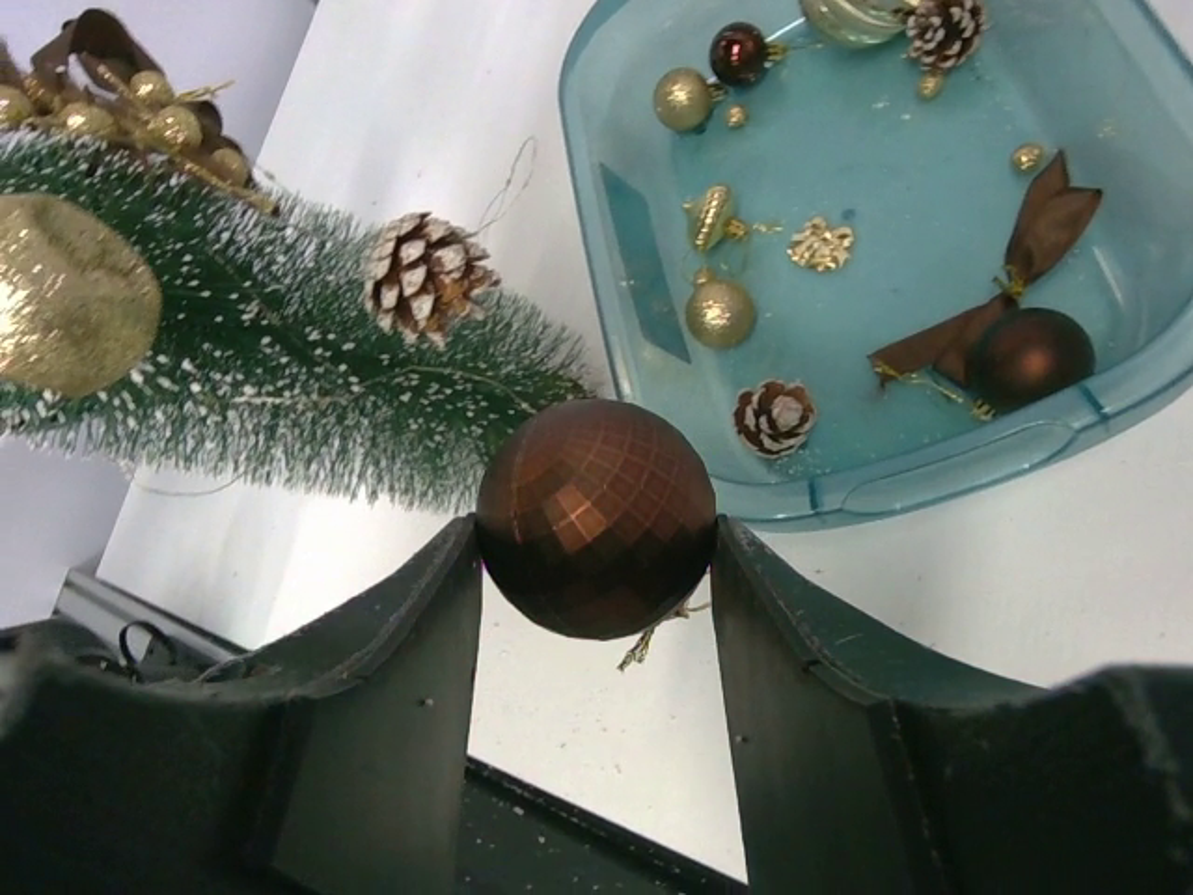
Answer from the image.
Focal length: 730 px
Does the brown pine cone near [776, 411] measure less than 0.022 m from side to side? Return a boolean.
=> false
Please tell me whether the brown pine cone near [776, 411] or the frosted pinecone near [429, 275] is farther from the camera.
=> the brown pine cone
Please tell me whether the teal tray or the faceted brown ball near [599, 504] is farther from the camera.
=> the teal tray
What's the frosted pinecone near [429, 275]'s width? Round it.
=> approximately 0.04 m
